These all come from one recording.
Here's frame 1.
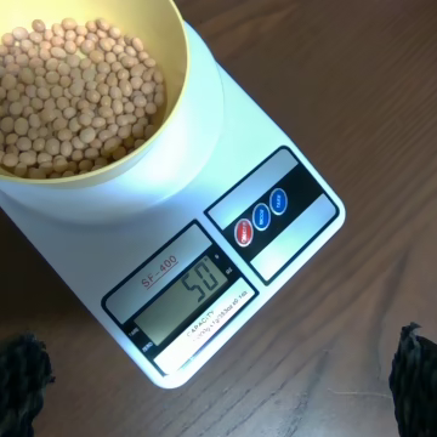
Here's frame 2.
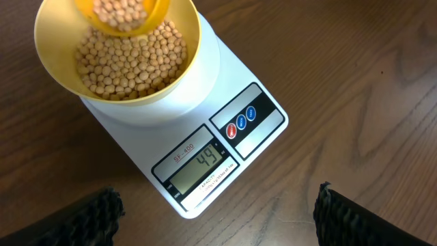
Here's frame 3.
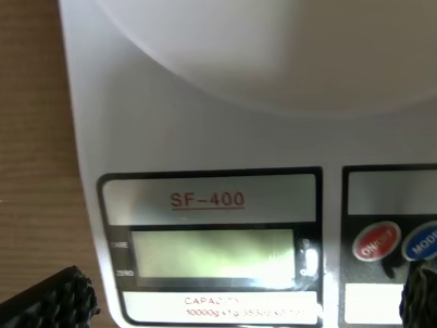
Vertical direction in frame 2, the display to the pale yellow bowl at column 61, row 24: up.
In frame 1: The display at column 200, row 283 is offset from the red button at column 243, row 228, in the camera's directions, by 2 cm to the left, 3 cm down and 1 cm back.
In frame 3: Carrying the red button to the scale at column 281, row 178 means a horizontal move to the left in the frame.
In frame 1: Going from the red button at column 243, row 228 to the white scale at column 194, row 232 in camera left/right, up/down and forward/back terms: 3 cm to the left, 0 cm down and 1 cm back.
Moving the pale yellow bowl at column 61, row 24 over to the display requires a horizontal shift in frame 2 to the right.
